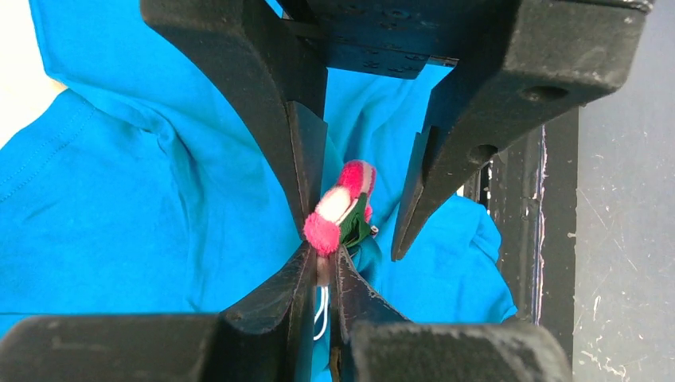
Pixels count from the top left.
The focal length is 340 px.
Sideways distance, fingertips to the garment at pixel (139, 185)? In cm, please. left: 12.6cm
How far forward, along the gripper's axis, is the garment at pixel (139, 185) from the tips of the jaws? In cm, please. 7.2cm
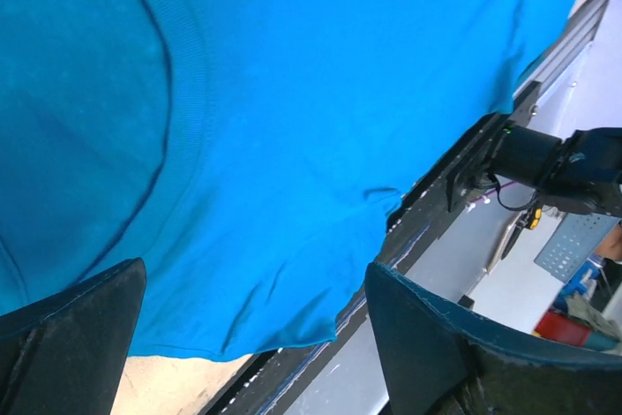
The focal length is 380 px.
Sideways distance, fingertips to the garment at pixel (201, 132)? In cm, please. left: 2.5cm
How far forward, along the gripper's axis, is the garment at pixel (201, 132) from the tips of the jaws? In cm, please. 5.8cm
